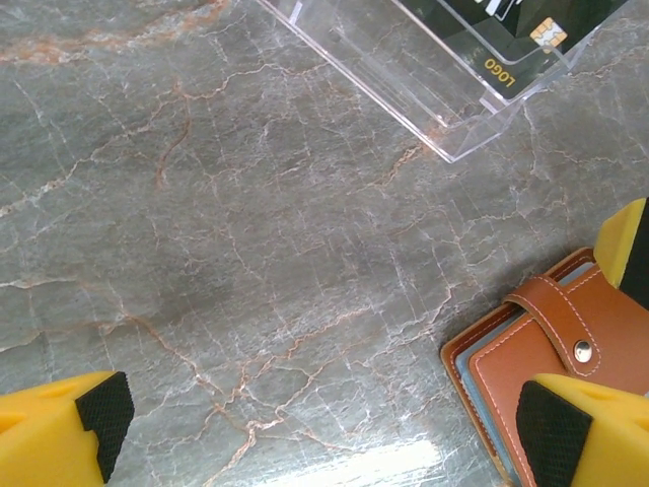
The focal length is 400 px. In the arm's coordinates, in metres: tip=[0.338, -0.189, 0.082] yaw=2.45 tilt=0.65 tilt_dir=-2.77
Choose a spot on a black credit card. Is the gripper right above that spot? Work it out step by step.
Black credit card: pixel (517, 27)
Spot straight below the gripper: (266, 348)
Gap right in the image: about 0.090 m
Gap up in the image: about 0.125 m
Image right, in the arm's axes = (cos(yaw), sin(yaw)) = (cos(2.45), sin(2.45)) = (-0.770, 0.638)
Image up, in the arm's axes = (-sin(yaw), cos(yaw)) = (-0.638, -0.770)
Move = gap right * image right + gap up * image up = 0.090 * (-0.770, 0.638) + 0.125 * (-0.638, -0.770) = (-0.149, -0.039) m
Target = tip + move = (0.338, -0.189) + (-0.149, -0.039) = (0.189, -0.228) m
Distance to move = sqrt((-0.149)^2 + (-0.039)^2) = 0.154 m
Lined up (within 0.02 m)? 0.154 >= 0.02, so no
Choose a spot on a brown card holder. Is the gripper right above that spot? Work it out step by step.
Brown card holder: pixel (589, 311)
Spot straight below the gripper: (266, 348)
Gap right in the image: about 0.147 m
Gap up in the image: about 0.011 m
Image right, in the arm's axes = (cos(yaw), sin(yaw)) = (cos(2.45), sin(2.45)) = (-0.770, 0.638)
Image up, in the arm's axes = (-sin(yaw), cos(yaw)) = (-0.638, -0.770)
Move = gap right * image right + gap up * image up = 0.147 * (-0.770, 0.638) + 0.011 * (-0.638, -0.770) = (-0.120, 0.085) m
Target = tip + move = (0.338, -0.189) + (-0.120, 0.085) = (0.218, -0.104) m
Distance to move = sqrt((-0.120)^2 + 0.085^2) = 0.147 m
Lined up (within 0.02 m)? 0.147 >= 0.02, so no
